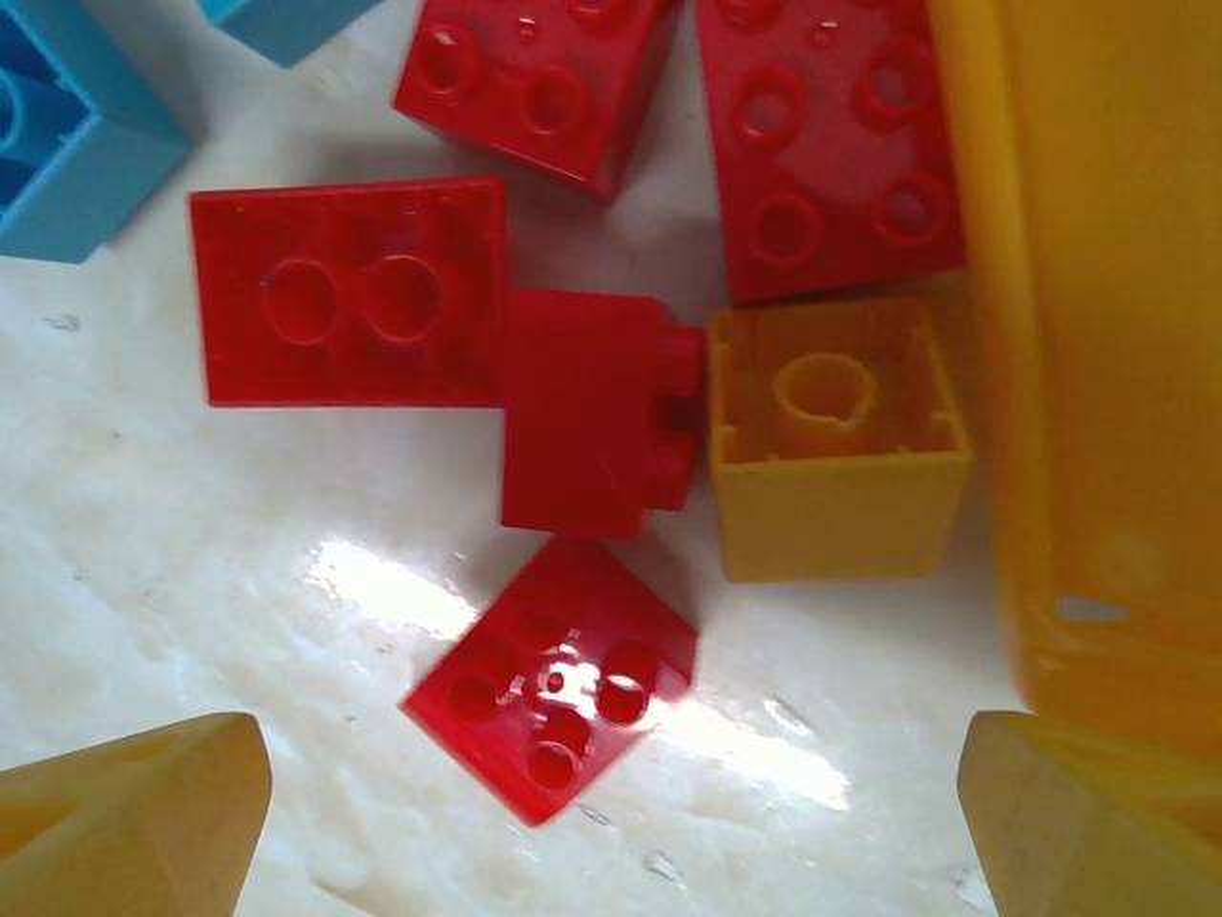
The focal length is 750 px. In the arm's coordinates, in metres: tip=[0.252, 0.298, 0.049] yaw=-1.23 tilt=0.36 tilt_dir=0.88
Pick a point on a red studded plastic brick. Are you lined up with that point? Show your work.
Red studded plastic brick: pixel (579, 658)
Going straight down, the gripper lands at: (642, 677)
Offset right in the picture: about -0.010 m
Offset up in the picture: about 0.002 m
Picture right, in the arm's axes = (cos(yaw), sin(yaw)) = (cos(-1.23), sin(-1.23)) = (0.334, -0.942)
Picture up, in the arm's axes = (-sin(yaw), cos(yaw)) = (0.942, 0.334)
Move = offset right * picture right + offset up * picture up = -0.010 * (0.334, -0.942) + 0.002 * (0.942, 0.334) = (-0.001, 0.010) m
Target = tip + move = (0.252, 0.298) + (-0.001, 0.010) = (0.251, 0.308) m
Distance to move = sqrt((-0.001)^2 + 0.010^2) = 0.010 m
Lined up (within 0.02 m)? 0.010 < 0.02, so yes
